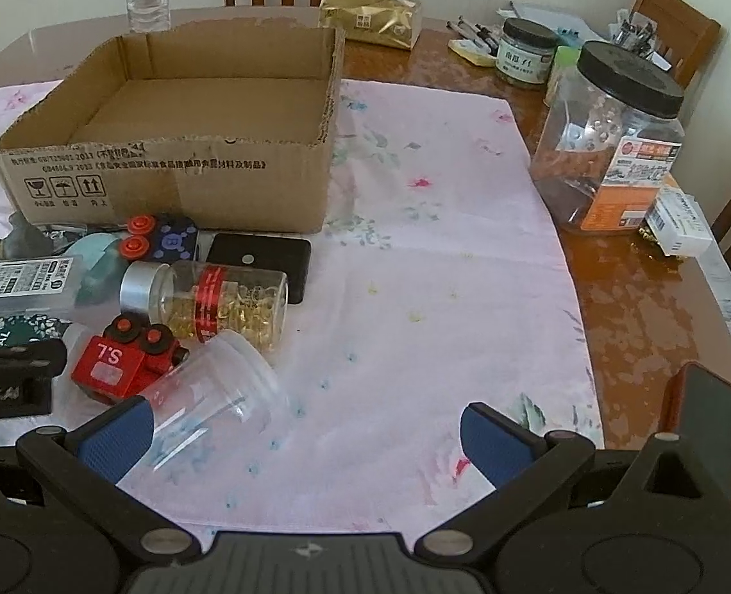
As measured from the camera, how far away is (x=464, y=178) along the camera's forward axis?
0.399 meters

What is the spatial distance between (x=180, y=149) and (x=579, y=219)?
305mm

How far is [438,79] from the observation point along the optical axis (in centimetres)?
53.5

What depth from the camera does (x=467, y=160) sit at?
41.9 cm

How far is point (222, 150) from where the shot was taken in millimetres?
271

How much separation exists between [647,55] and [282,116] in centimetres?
39.1

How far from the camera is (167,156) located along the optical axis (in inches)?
10.70

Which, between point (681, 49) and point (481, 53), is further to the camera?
point (681, 49)

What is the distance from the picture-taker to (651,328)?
0.320 meters

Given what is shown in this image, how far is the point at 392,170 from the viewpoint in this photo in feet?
1.296

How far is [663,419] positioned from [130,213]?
1.308 ft

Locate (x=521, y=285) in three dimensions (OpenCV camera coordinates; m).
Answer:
(0.111, -0.008, 0.327)

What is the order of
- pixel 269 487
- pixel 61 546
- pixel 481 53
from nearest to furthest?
pixel 61 546 → pixel 269 487 → pixel 481 53

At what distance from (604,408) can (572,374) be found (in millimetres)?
31

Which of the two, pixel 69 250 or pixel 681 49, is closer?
pixel 69 250

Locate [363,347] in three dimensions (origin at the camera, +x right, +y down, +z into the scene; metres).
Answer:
(-0.001, 0.030, 0.281)

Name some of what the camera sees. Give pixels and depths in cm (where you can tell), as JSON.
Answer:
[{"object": "large black-lidded jar", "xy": [611, 142], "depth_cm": 31.2}, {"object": "black flat box", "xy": [261, 259]}, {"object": "clear plastic cup", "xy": [213, 388]}]

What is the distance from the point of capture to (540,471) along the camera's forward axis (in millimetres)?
77
